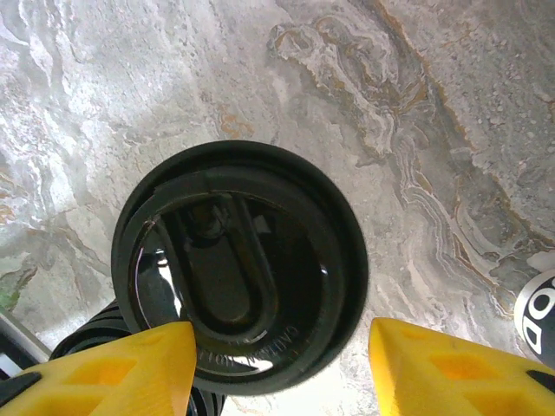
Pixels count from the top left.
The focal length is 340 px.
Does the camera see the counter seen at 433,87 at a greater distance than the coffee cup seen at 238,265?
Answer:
Yes
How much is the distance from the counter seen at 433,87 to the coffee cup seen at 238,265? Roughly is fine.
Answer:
Approximately 17 centimeters
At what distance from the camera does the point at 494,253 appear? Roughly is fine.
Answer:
Approximately 21 centimeters
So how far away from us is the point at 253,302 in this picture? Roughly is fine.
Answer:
Approximately 10 centimeters
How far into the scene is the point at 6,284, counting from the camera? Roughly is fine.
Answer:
Approximately 25 centimeters
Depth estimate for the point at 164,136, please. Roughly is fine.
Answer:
Approximately 22 centimeters
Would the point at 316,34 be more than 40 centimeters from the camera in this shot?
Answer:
No
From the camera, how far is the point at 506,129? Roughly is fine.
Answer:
Approximately 20 centimeters
